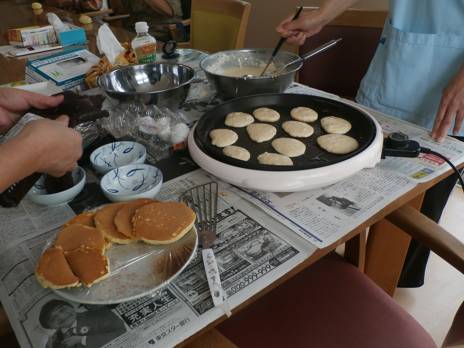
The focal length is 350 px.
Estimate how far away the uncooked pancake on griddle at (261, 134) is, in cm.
100.8
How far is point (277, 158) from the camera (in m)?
0.891
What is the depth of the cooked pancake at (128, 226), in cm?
67.4
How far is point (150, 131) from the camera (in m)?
1.014
